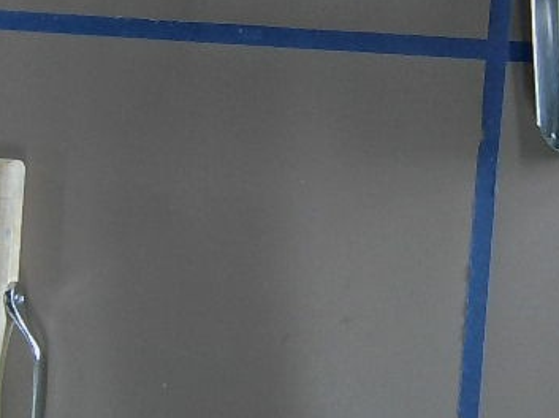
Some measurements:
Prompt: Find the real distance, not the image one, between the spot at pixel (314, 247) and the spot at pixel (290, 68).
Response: The spot at pixel (314, 247) and the spot at pixel (290, 68) are 91 mm apart.

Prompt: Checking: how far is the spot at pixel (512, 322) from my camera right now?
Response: Along the camera's viewing axis, the spot at pixel (512, 322) is 367 mm out.

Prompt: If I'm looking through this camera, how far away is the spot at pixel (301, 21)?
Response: The depth of the spot at pixel (301, 21) is 359 mm.

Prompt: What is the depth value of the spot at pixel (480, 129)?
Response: Along the camera's viewing axis, the spot at pixel (480, 129) is 358 mm out.

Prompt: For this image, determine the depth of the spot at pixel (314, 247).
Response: From where the picture was taken, the spot at pixel (314, 247) is about 371 mm away.

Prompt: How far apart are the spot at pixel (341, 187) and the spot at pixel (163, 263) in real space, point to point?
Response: The spot at pixel (163, 263) lies at a distance from the spot at pixel (341, 187) of about 98 mm.

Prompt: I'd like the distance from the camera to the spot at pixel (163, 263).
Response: From the viewpoint of this photo, the spot at pixel (163, 263) is 377 mm away.

